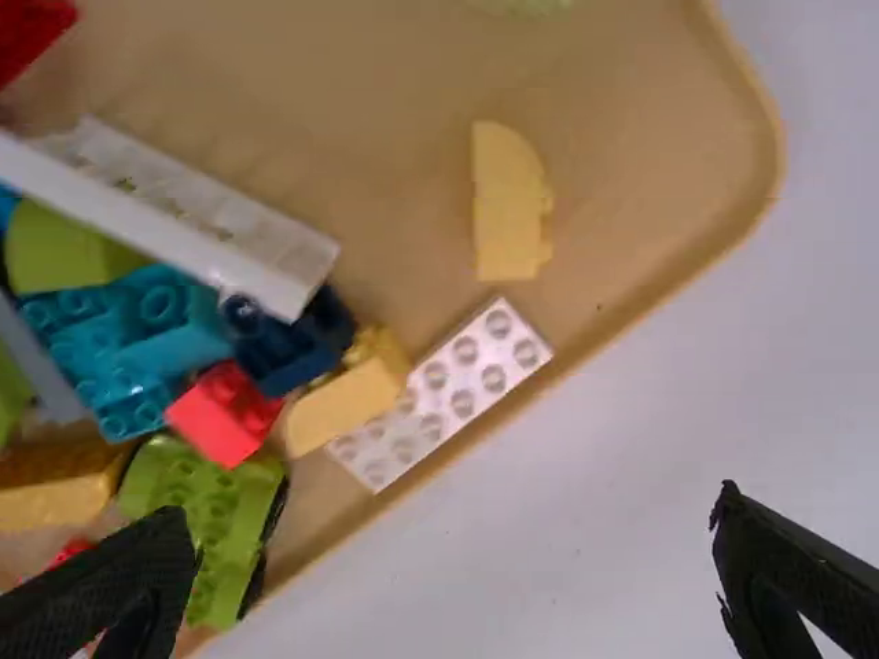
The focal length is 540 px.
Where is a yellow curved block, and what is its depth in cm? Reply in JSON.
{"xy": [508, 207], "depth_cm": 16.7}
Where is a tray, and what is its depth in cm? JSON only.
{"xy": [653, 153], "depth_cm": 18.8}
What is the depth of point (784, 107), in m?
0.185
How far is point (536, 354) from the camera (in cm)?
20.9
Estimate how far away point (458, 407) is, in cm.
21.6
